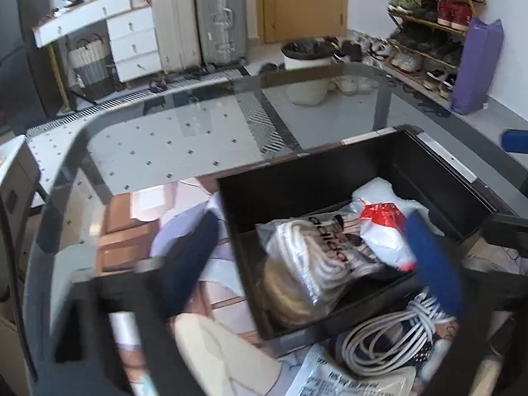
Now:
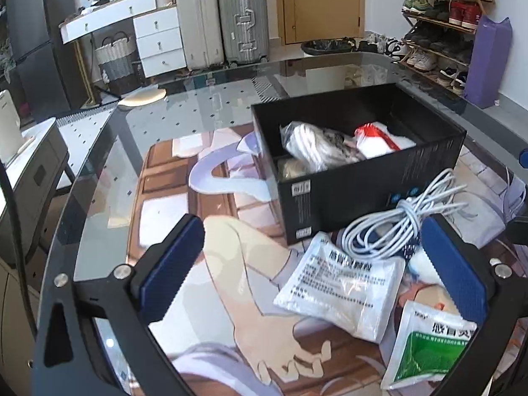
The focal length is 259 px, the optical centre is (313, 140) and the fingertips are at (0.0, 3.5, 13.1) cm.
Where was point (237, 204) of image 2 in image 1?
[211, 299]
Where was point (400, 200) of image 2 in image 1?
[411, 299]
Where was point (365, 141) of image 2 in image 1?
[372, 230]
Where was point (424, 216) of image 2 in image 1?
[440, 325]
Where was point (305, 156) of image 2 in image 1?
[295, 276]
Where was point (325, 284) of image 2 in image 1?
out of view
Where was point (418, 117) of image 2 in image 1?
[430, 172]
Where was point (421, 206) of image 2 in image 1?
[438, 315]
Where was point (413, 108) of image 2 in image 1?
[423, 160]
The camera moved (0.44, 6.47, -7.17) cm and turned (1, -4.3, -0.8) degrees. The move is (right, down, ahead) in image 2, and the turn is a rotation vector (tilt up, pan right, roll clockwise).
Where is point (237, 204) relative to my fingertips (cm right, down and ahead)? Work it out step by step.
Same point in image 1: (211, 299)
Lens distortion: too large to triangulate
Depth by eye ≈ 23.9 cm
Right of the camera ≈ -7.4 cm
Down from the camera ≈ 6.2 cm
Offset = (right, down, depth) - fingertips = (-7.4, 6.2, 23.9) - (0.0, 3.5, 13.1) = (-7.4, 2.7, 10.8) cm
Between the fingers? no
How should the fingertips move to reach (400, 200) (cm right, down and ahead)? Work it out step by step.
Same point in image 1: (411, 299)
Lens distortion: too large to triangulate
Depth by eye ≈ 22.3 cm
Right of the camera ≈ 7.9 cm
Down from the camera ≈ 5.5 cm
Offset = (right, down, depth) - fingertips = (7.9, 5.5, 22.3) - (0.0, 3.5, 13.1) = (7.9, 2.0, 9.2) cm
Between the fingers? no
